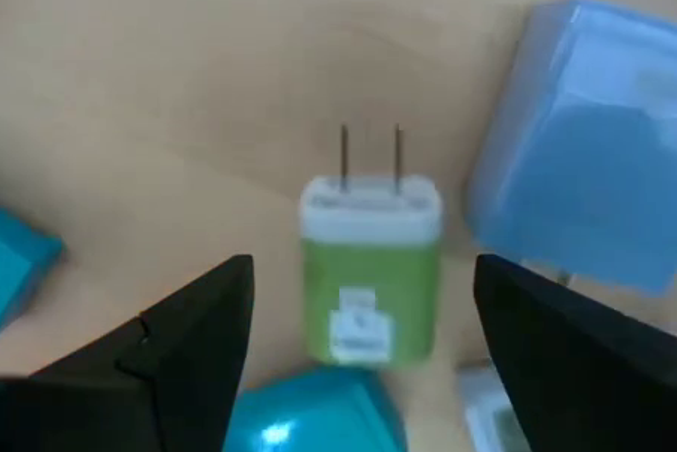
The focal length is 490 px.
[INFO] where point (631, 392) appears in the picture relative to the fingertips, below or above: below
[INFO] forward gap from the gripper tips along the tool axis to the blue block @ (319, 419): 1.3 cm
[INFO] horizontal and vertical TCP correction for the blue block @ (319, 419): left 1.2 cm, down 5.5 cm
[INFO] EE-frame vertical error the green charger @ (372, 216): up 1.3 cm
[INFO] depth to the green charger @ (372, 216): 10.6 cm
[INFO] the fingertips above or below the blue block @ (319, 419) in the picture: above
